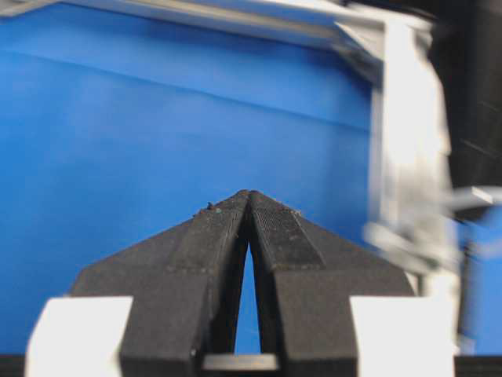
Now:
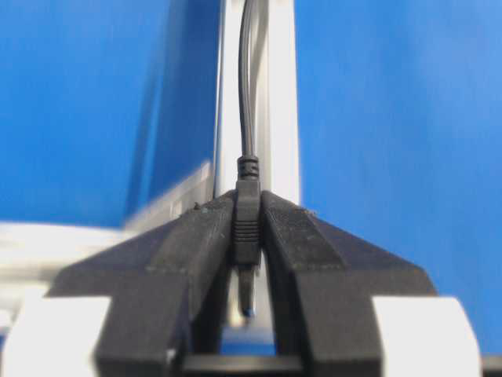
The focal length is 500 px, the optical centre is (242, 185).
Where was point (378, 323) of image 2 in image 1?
on the gripper
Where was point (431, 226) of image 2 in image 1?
out of view
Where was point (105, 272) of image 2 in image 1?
on the gripper
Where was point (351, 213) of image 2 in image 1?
out of view
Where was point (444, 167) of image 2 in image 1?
out of view
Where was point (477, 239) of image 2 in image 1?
out of view
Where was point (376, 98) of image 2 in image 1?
out of view
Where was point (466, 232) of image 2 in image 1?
out of view
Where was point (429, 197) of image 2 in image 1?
out of view
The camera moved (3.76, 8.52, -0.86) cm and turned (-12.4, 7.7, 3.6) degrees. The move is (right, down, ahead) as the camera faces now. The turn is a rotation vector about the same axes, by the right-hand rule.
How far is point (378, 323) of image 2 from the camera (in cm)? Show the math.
Match in image 1: it moves with the camera, so can't triangulate
Estimated depth ≈ 6.5 cm
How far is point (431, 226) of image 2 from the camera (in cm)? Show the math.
Match in image 1: out of view, so can't triangulate
Estimated depth ≈ 21.8 cm
